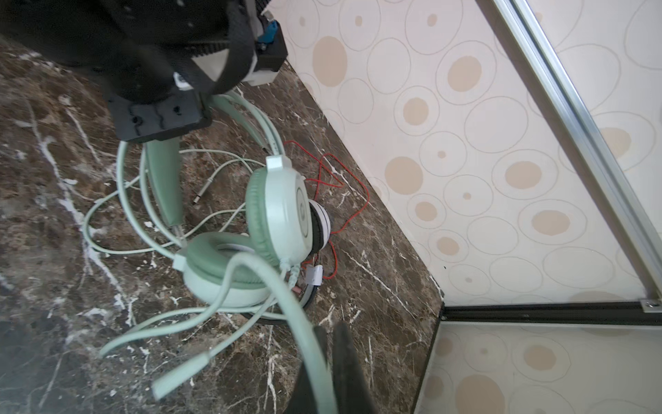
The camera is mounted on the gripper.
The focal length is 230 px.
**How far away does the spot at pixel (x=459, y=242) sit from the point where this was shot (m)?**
It's about 0.62 m away.

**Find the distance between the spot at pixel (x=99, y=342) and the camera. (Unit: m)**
0.28 m from the camera.

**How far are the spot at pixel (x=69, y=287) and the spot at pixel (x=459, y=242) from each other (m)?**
Approximately 0.75 m.

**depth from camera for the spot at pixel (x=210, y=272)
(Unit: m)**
I'd say 0.22 m.

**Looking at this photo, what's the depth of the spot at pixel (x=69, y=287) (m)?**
0.28 m.

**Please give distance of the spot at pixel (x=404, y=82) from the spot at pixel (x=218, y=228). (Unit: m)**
Close to 0.48 m.

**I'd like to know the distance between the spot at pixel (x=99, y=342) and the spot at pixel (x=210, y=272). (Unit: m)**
Around 0.20 m, point to point.

